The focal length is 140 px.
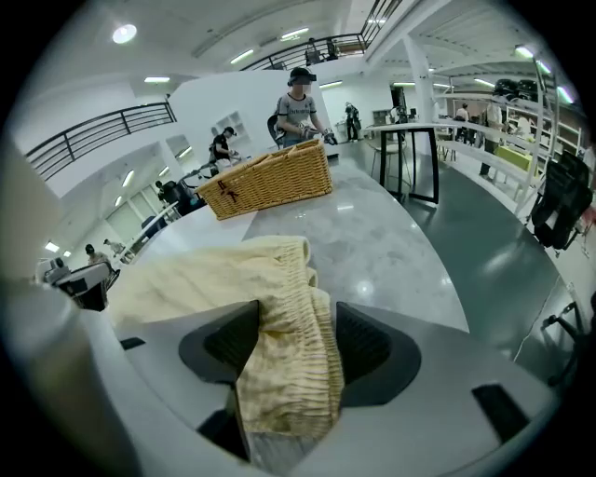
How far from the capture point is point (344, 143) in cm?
457.3

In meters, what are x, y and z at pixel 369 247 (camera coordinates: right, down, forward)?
(0.079, 0.013, 0.147)

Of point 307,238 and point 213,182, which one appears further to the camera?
point 213,182

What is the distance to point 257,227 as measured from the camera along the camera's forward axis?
255 mm

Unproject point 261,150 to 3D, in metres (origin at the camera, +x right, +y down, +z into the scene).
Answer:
(-0.957, -2.232, 3.294)

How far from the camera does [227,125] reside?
278.6cm

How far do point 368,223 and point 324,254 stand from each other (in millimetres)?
74

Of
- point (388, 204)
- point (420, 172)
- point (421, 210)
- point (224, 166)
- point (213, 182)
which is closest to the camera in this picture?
point (388, 204)

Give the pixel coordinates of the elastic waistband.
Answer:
[289, 345]

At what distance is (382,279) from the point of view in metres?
0.114

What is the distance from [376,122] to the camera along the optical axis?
4121 millimetres

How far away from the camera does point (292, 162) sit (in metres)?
0.232

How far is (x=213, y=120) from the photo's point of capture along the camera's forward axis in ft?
8.946

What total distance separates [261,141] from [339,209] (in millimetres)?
3891

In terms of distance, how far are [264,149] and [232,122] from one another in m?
1.092

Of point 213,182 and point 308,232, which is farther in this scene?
point 213,182

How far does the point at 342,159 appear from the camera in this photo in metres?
3.025

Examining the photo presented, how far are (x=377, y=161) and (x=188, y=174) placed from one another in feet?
13.872
